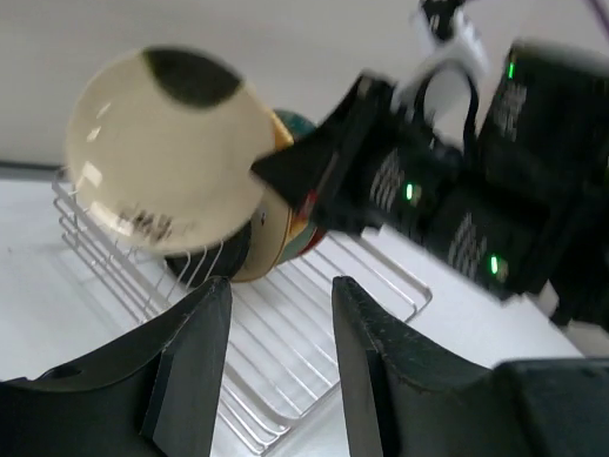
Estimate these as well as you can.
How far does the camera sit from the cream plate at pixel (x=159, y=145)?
33.3 cm
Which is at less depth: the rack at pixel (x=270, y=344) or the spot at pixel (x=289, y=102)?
the rack at pixel (x=270, y=344)
